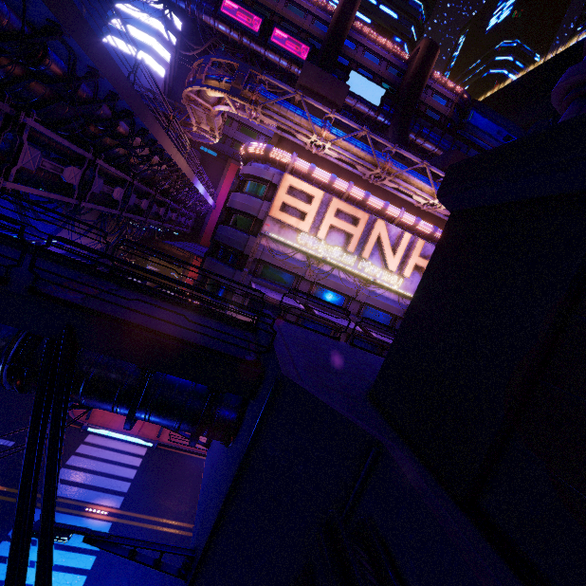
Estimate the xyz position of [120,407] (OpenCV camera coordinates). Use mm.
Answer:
(-3869, 2569, 6874)

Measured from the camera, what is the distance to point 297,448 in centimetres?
521

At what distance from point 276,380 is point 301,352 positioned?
246cm

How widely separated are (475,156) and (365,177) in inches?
738

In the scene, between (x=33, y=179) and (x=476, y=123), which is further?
(x=476, y=123)

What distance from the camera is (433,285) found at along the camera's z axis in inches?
239

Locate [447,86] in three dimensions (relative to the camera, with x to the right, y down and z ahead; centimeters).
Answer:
(2881, -3856, 5635)

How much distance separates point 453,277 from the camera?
18.4 feet

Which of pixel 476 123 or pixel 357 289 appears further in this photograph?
pixel 476 123

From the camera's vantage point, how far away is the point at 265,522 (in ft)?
17.5

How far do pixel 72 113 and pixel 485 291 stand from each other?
50.9 feet

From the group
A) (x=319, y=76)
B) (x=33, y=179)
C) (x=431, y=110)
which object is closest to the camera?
(x=33, y=179)

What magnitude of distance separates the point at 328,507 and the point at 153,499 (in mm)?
17598

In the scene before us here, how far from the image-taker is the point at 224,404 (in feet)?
23.9

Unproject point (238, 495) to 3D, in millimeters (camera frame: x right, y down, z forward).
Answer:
(-1024, 3804, 5717)

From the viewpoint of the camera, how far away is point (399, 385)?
592 cm

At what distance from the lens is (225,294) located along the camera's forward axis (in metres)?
25.1

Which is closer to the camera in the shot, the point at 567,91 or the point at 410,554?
the point at 410,554

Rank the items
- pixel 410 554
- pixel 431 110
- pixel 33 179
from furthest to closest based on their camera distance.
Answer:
pixel 431 110, pixel 33 179, pixel 410 554

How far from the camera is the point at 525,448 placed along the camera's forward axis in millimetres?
3584

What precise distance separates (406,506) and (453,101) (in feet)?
236

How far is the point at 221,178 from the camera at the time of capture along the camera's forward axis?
45575mm

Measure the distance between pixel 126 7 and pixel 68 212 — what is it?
50.0 m
